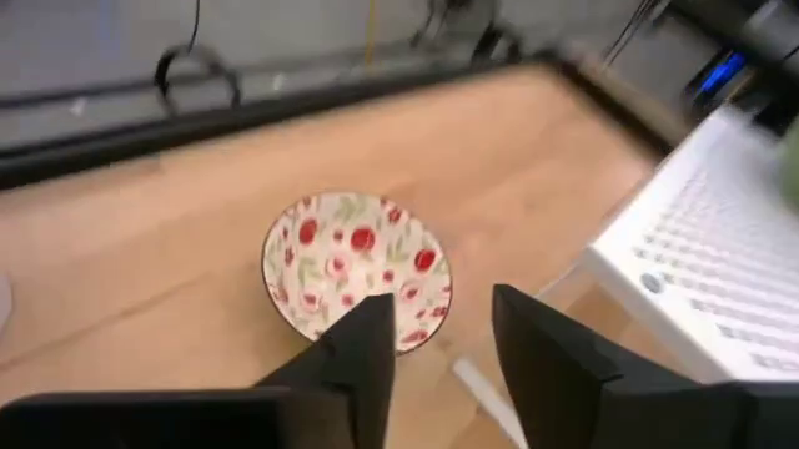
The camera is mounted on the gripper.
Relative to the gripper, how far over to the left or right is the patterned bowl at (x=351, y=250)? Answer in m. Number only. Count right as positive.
-0.049

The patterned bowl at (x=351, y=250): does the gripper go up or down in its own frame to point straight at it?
down

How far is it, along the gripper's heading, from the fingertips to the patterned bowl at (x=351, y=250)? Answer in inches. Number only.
7.1

